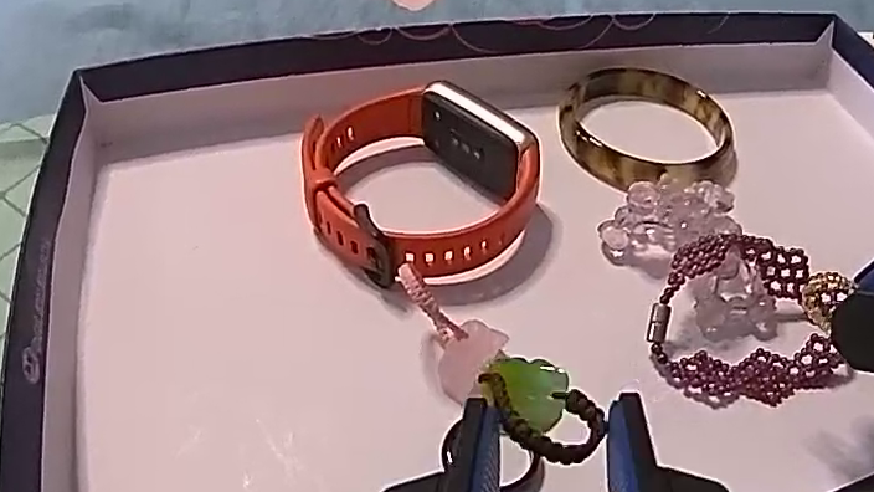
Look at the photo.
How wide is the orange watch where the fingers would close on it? That'd be about 67 mm.
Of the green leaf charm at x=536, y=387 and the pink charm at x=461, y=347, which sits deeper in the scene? It would be the pink charm.
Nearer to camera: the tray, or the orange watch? The tray is nearer.
